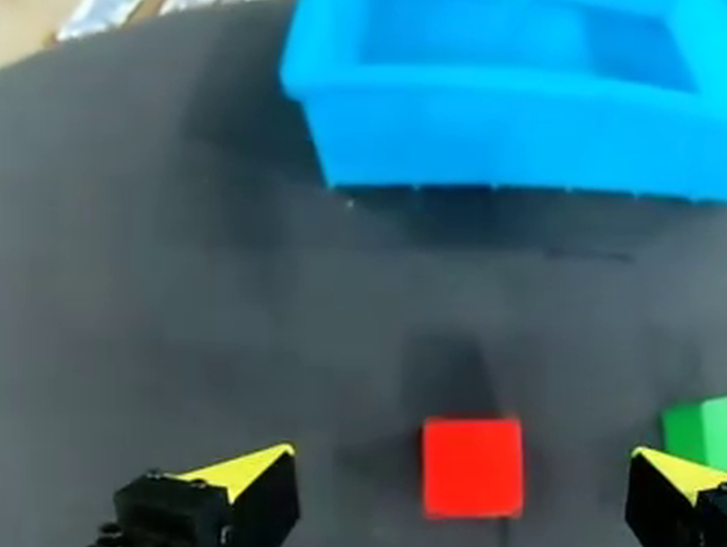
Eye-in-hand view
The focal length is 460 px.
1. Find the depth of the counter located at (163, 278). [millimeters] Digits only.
195
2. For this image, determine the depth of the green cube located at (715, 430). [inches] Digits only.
4.6
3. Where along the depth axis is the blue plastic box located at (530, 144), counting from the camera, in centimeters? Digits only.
16.1
